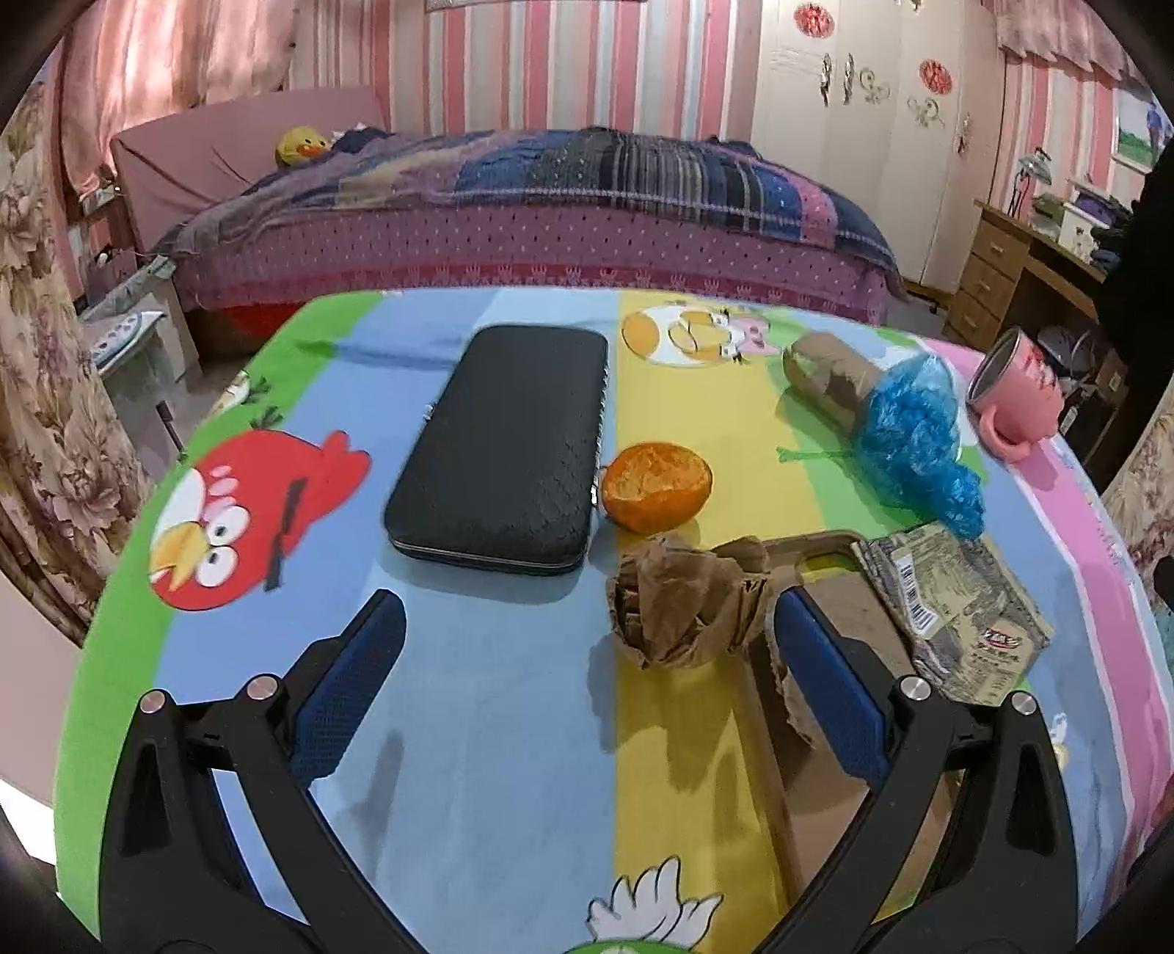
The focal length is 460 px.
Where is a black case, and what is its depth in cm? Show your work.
Position in the image: (507, 448)
Edges: (418, 436), (600, 456)
Size in the image = √((600 - 418)² + (456 - 436)²) = 183 px
Actual size ≈ 8.0 cm
Depth = focal length · actual size / size in the image = 460 · 8.0 / 183 = 20.1 cm
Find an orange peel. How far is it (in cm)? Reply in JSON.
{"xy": [657, 486], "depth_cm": 16.6}
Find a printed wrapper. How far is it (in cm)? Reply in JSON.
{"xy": [954, 610], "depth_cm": 13.9}
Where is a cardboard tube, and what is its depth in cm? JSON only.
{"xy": [830, 375], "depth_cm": 21.4}
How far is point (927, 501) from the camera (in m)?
0.175
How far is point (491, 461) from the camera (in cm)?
18.2
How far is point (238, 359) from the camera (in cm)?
117.7
